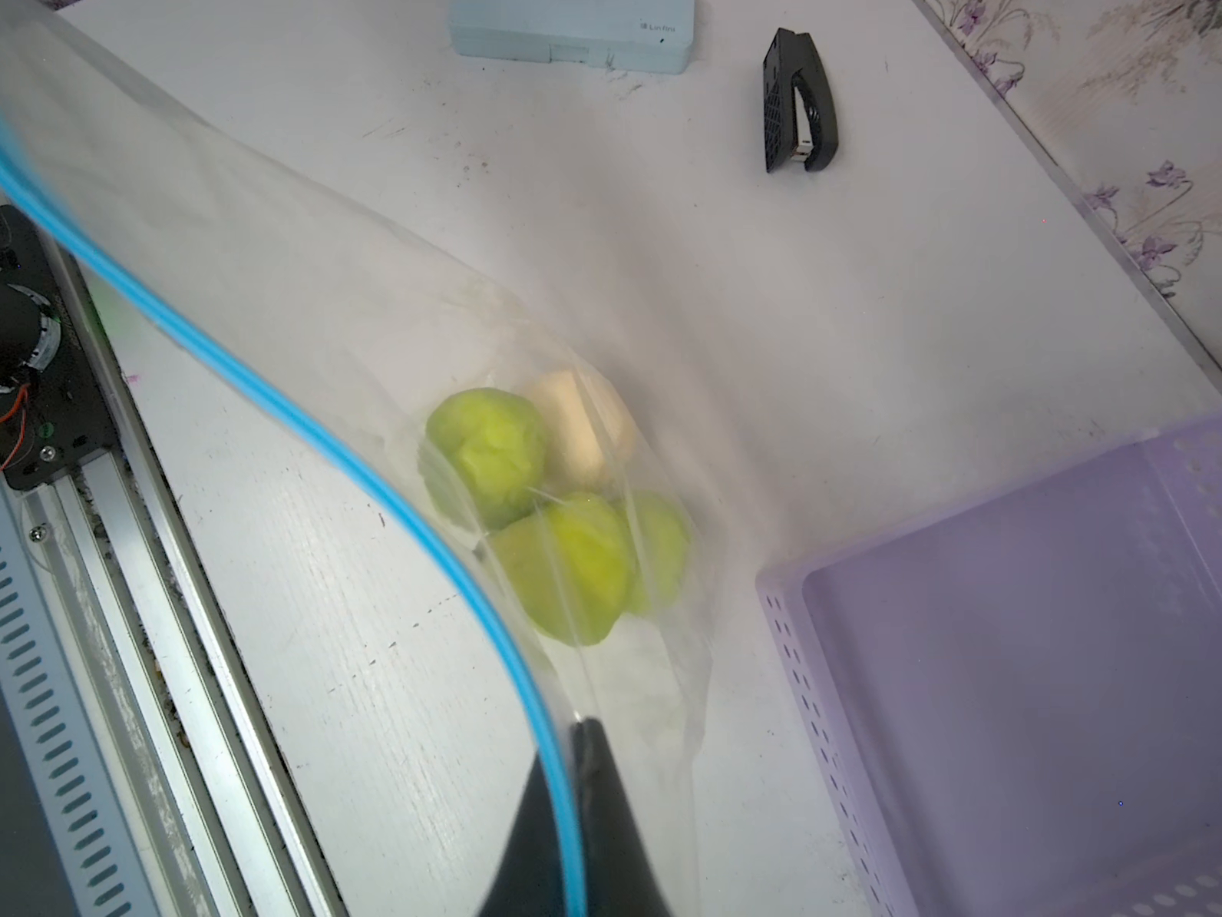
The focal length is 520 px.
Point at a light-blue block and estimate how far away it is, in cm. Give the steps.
Pixel: (617, 31)
Endpoints: (450, 34), (692, 34)
Span in the image = 692 − 450 = 242 px
Physical span ≈ 19.7 cm
Distance = focal length × physical span ÷ span in the image = 520 × 19.7 ÷ 242 = 42.3 cm
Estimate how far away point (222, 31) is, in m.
0.44
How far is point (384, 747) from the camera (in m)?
0.33
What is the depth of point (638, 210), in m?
0.41
